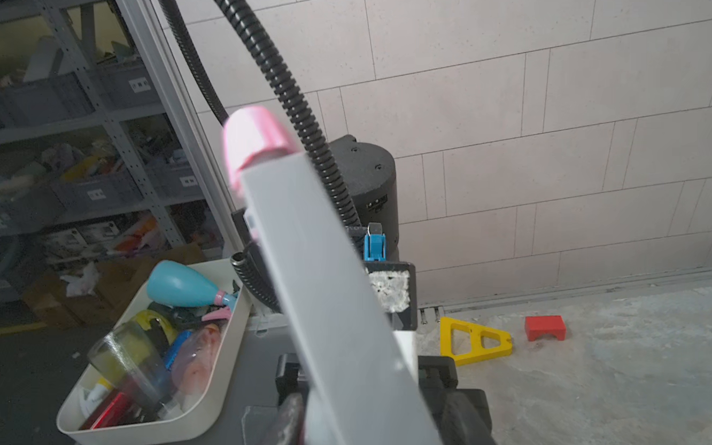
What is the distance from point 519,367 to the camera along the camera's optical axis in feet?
1.988

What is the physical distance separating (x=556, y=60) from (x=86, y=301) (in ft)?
8.246

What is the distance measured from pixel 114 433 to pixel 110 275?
6.137 feet

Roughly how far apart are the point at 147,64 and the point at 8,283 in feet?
8.576

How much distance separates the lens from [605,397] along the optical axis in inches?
21.29

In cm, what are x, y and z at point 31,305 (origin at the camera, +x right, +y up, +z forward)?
(-186.9, -44.0, 219.9)

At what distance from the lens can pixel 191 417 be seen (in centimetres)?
59.8

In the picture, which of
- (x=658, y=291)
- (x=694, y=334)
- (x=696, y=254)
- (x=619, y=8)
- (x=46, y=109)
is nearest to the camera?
(x=619, y=8)

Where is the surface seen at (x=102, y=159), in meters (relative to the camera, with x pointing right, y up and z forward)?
(-1.433, 0.337, 2.108)

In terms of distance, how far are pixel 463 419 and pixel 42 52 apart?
236.5 centimetres

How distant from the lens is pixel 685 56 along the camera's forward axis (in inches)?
20.09

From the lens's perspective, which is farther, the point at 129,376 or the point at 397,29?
the point at 129,376

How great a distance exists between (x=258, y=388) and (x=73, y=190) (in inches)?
77.56

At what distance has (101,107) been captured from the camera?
5.647 feet

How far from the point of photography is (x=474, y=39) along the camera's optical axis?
1.707 ft

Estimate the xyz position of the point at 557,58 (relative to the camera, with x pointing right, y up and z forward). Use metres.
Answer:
(0.311, 0.235, 0.527)

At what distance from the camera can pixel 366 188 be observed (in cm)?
20.5

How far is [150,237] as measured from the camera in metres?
2.203

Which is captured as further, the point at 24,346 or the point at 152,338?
the point at 24,346

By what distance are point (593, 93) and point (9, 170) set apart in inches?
113.72

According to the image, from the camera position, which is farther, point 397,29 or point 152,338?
point 152,338

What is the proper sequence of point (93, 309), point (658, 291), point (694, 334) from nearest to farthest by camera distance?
point (694, 334)
point (658, 291)
point (93, 309)

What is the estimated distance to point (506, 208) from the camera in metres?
0.674
